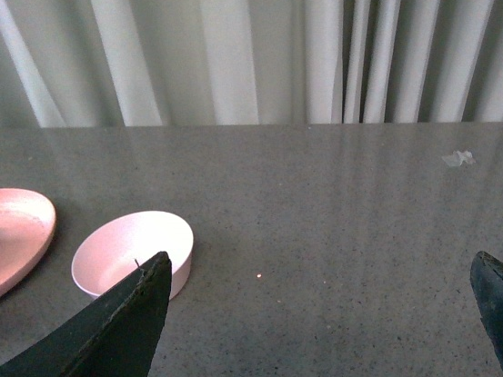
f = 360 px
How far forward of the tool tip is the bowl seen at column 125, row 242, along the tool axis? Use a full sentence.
The along-axis distance from the fingertips to the bowl seen at column 125, row 242 works out to 24.4 centimeters.
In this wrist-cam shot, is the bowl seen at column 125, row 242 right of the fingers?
No.
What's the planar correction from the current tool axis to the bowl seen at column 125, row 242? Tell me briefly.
Move the gripper 19.7 centimeters left and 19.7 centimeters down.
